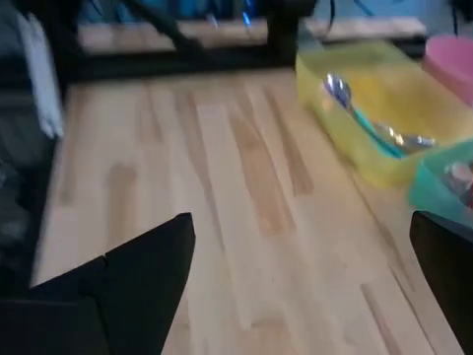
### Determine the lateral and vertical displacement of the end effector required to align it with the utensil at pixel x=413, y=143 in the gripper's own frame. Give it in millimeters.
Right: 186 millimeters; down: 68 millimeters.

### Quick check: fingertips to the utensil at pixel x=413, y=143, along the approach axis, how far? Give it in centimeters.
37.0 centimeters.

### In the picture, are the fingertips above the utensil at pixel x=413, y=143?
No.

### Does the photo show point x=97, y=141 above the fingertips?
Yes.

